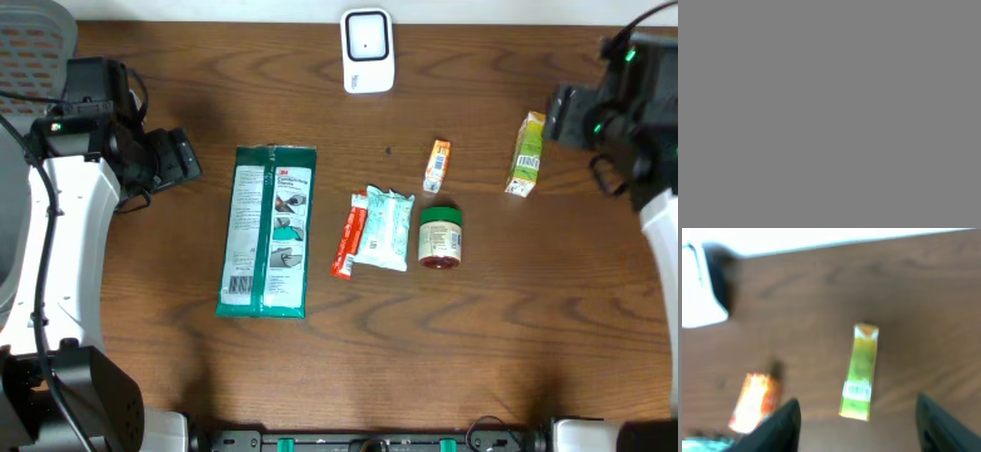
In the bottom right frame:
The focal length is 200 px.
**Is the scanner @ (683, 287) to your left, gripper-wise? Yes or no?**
yes

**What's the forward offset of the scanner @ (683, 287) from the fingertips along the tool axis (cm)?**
26.1 cm

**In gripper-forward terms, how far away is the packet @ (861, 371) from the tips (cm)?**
16.8 cm

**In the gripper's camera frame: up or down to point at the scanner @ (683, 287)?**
up

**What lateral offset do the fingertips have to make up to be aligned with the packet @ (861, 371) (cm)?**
1.0 cm right

